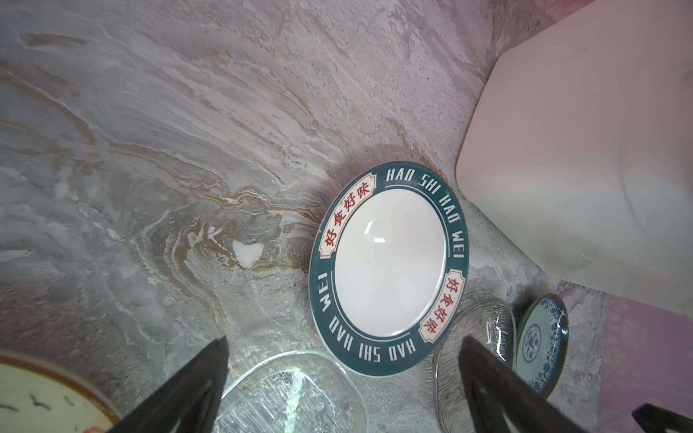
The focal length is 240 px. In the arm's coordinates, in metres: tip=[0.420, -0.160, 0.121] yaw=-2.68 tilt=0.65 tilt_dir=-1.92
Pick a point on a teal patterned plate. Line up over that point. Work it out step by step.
Teal patterned plate: at (542, 344)
Going straight down, the gripper lands at: (278, 278)
Gap right in the picture ≈ 0.407 m
Gap up in the picture ≈ -0.156 m
Picture right, in the arm's axes = (cos(yaw), sin(yaw)) = (cos(-2.68), sin(-2.68)) = (-0.895, -0.445)
Picture up, in the arm's axes = (-sin(yaw), cos(yaw)) = (0.445, -0.895)
Move = gap right * picture right + gap up * picture up = 0.407 * (-0.895, -0.445) + (-0.156) * (0.445, -0.895) = (-0.434, -0.041) m
New position = tip + move = (0.420, -0.160) + (-0.434, -0.041) = (-0.014, -0.201) m
Distance to move = sqrt((-0.434)^2 + (-0.041)^2) = 0.436 m
Lined up before the move (within 0.02 m)? 0.436 >= 0.02, so no
